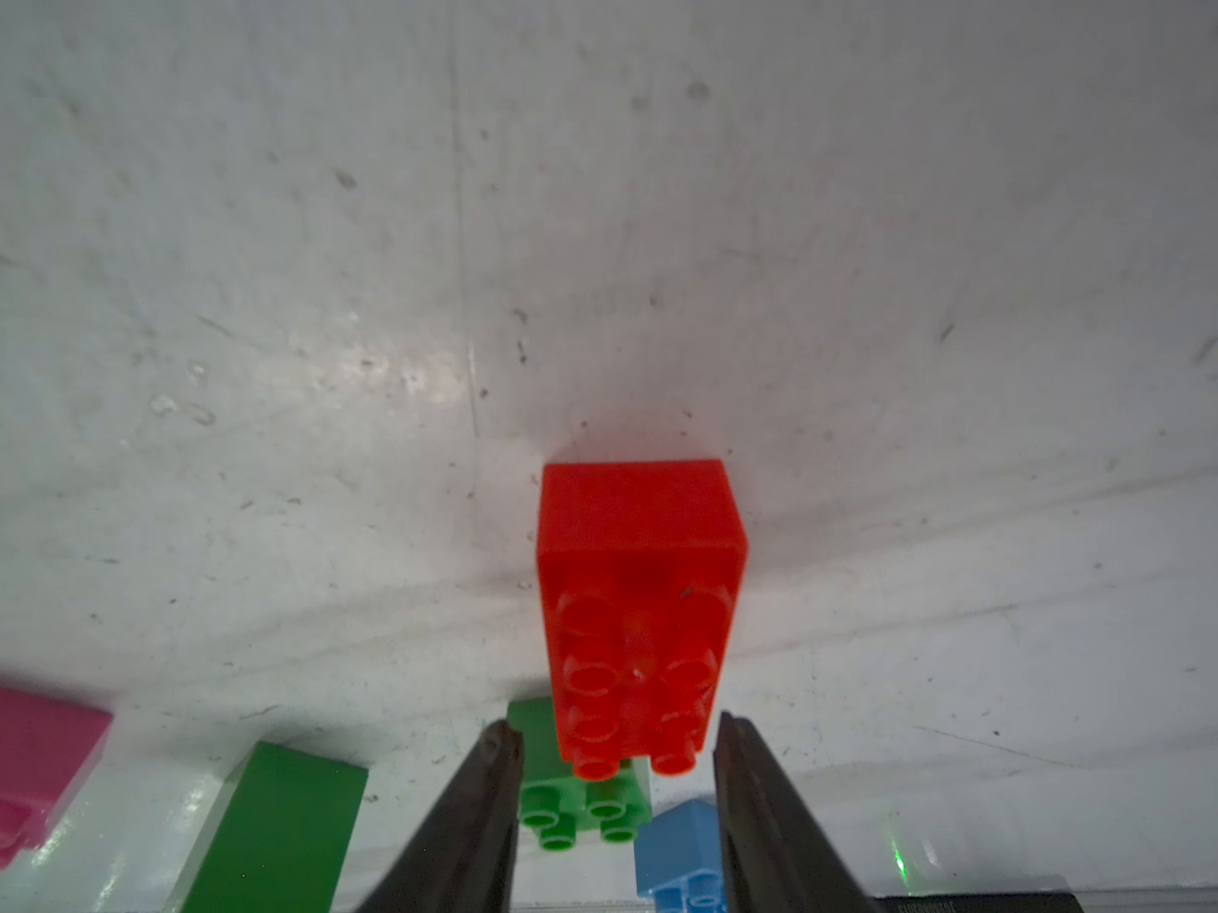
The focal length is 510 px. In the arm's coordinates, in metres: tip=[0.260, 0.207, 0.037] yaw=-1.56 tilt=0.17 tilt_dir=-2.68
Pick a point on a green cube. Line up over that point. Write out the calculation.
Green cube: pixel (267, 857)
Going straight down, the gripper lands at: (625, 742)
Error right in the image ≈ -0.087 m
Error up in the image ≈ -0.050 m
Image right, in the arm's axes = (cos(yaw), sin(yaw)) = (cos(-1.56), sin(-1.56)) = (0.011, -1.000)
Image up, in the arm's axes = (-sin(yaw), cos(yaw)) = (1.000, 0.011)
Move = error right · image right + error up · image up = -0.087 · (0.011, -1.000) + (-0.050) · (1.000, 0.011) = (-0.051, 0.086) m
Goal = tip + move = (0.260, 0.207) + (-0.051, 0.086) = (0.209, 0.293) m
Length of the move = √((-0.051)² + 0.086²) = 0.100 m
Lined up before the move (within 0.02 m)? 0.100 ≥ 0.02, so no
